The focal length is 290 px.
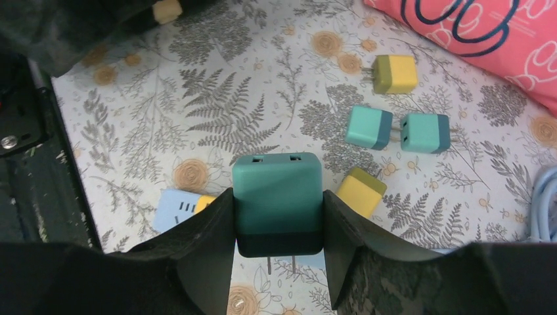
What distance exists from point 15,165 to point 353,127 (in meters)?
0.383

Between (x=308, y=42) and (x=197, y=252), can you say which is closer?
(x=197, y=252)

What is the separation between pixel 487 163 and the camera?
12.95 inches

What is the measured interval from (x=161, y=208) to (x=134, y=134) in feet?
0.346

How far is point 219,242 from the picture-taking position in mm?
100

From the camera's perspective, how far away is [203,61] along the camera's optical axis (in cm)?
35.9

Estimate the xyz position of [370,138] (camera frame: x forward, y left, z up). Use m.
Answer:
(0.307, -0.097, 0.024)

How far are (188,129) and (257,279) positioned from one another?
0.185 meters

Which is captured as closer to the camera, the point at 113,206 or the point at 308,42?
the point at 113,206

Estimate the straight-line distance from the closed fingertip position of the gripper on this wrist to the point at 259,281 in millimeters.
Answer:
180

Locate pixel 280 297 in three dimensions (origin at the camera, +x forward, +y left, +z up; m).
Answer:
(0.289, 0.000, -0.140)

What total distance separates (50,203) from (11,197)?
4.2 cm

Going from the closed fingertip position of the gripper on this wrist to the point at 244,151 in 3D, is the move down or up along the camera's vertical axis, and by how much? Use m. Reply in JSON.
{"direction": "up", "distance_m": 0.029}

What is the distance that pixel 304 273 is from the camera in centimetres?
29.5

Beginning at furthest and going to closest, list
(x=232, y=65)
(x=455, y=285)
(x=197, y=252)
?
(x=232, y=65), (x=197, y=252), (x=455, y=285)

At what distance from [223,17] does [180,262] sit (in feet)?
1.259

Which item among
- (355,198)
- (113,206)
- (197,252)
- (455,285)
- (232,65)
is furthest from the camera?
(232,65)

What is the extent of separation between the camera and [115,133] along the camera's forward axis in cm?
33.3

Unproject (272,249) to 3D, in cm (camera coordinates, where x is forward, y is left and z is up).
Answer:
(13.1, 0.4, -4.1)

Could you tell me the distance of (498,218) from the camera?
0.312 metres

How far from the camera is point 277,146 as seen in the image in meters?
0.331

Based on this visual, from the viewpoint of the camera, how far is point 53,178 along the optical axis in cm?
31.7

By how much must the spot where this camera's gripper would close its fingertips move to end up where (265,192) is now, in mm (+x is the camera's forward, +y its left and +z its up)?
(-26, 6, 5)

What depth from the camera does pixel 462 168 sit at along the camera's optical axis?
32.7 cm

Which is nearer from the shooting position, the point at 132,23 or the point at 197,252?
the point at 197,252

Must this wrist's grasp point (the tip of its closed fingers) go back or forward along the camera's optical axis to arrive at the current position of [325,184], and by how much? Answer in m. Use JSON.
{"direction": "forward", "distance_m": 0.171}
